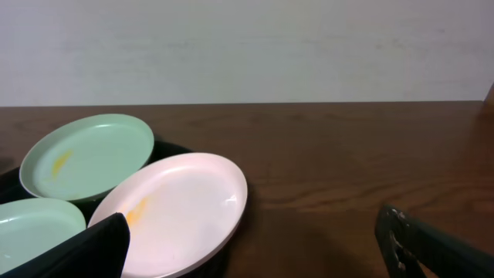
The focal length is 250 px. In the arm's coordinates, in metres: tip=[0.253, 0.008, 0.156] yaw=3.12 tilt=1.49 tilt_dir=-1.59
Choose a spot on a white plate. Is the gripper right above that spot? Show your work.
White plate: at (181, 208)
Spot straight below the gripper: below the picture
Gap right in the picture ~ -0.082 m
Gap up in the picture ~ 0.157 m
Picture right, in the arm's axes = (cos(yaw), sin(yaw)) = (cos(3.12), sin(3.12)) = (-1.000, 0.022)
Picture up, in the arm's axes = (-sin(yaw), cos(yaw)) = (-0.022, -1.000)
Move = gap right * picture right + gap up * picture up = -0.082 * (-1.000, 0.022) + 0.157 * (-0.022, -1.000) = (0.079, -0.159) m
New position = tip + move = (0.253, 0.008) + (0.079, -0.159) = (0.332, -0.151) m
Distance to move = sqrt(0.079**2 + (-0.159)**2) = 0.178 m
Lined up (within 0.02 m)? 0.178 >= 0.02, so no
